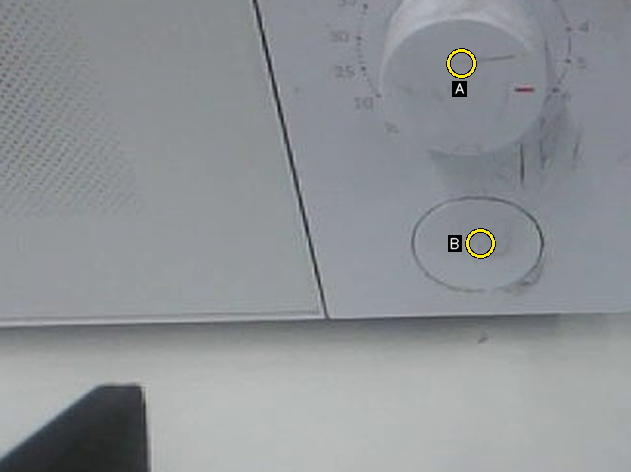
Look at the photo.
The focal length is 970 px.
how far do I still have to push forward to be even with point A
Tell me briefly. Still 10.0 centimeters.
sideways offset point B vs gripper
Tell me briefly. 1.6 centimeters right, roughly.
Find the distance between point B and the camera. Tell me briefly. Around 26.0 centimeters.
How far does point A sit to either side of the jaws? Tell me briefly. About 0.8 centimeters right.
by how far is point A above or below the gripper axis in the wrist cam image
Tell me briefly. Roughly 2.6 centimeters up.
